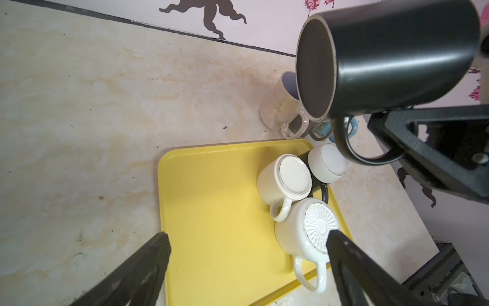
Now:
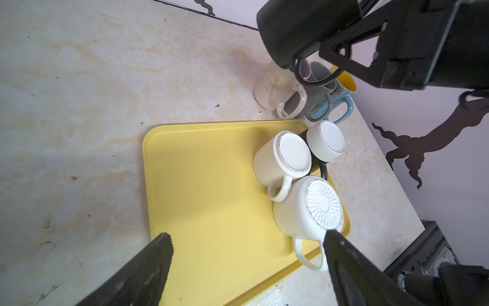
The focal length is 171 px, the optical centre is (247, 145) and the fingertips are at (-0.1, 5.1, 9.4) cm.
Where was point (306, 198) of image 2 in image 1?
[304, 221]
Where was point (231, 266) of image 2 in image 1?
[233, 282]
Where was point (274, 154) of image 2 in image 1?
[275, 178]
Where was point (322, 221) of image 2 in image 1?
[319, 244]
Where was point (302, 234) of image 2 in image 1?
[301, 255]
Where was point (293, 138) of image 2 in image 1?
[294, 161]
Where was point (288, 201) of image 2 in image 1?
[288, 222]
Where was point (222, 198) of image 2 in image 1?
[227, 216]
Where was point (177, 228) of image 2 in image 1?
[185, 243]
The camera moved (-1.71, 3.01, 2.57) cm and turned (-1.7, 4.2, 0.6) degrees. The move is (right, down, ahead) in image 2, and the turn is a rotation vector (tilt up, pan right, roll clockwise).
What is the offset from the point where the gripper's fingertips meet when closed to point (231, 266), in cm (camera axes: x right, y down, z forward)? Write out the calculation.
Same point in image 1: (233, 282)
Lens distortion: small
Corrected for the turn = (233, 282) rotated by (1.7, -4.2, -0.6) degrees = (222, 275)
Shift in x = 222 - 231 = -9 px, too small to triangulate
Depth by eye ≈ 25.5 cm
Right of the camera ≈ -2.3 cm
Down from the camera ≈ 16.9 cm
Offset = (right, down, depth) - fingertips = (-2.3, 16.9, 25.5) - (-0.1, 5.1, 9.4) = (-2.2, 11.8, 16.1) cm
Would closing now pinch that exact spot? no
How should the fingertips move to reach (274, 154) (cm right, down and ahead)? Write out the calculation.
Same point in image 1: (275, 178)
Lens distortion: small, but non-square pixels can throw off triangulation
Depth by eye ≈ 28.0 cm
Right of the camera = (x - centre x) × depth / focal length = (274 - 247) × 28.0 / 171 = 4.4 cm
Down from the camera = (y - centre y) × depth / focal length = (154 - 145) × 28.0 / 171 = 1.5 cm
Offset = (right, down, depth) - fingertips = (4.4, 1.5, 28.0) - (-0.1, 5.1, 9.4) = (4.5, -3.6, 18.6) cm
Would closing now pinch that exact spot? no
